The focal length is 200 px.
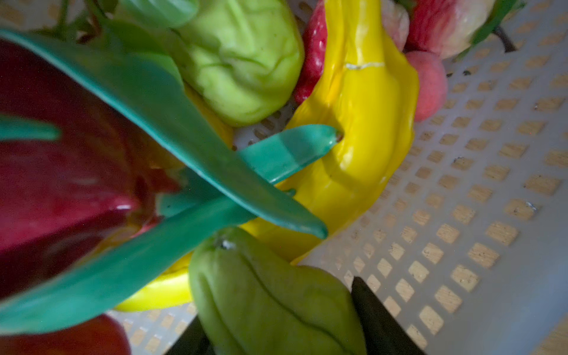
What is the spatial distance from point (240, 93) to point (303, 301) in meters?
0.082

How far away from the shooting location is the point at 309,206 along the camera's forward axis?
8.7 cm

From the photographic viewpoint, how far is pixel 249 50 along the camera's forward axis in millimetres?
83

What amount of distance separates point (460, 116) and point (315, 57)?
0.278 ft

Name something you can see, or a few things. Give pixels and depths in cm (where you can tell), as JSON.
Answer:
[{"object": "green pear", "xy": [276, 304]}, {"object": "white basket", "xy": [480, 215], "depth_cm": 8.2}]

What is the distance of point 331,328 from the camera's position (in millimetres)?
62

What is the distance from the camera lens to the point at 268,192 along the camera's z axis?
6.5 centimetres

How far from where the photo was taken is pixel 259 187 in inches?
2.52

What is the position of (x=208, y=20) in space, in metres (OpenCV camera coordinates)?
(-0.032, -0.056, 0.076)

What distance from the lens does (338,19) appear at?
0.078 m

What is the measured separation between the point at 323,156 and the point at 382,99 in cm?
2.9

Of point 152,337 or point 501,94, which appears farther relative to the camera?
point 152,337

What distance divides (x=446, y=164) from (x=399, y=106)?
0.163 feet

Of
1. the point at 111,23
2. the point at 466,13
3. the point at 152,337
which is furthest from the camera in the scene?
the point at 152,337

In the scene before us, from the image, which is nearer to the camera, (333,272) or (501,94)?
(501,94)

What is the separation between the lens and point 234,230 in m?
0.069

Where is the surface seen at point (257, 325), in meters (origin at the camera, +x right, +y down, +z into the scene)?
(-0.010, 0.041, 0.058)

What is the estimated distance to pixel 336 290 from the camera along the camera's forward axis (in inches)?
2.84
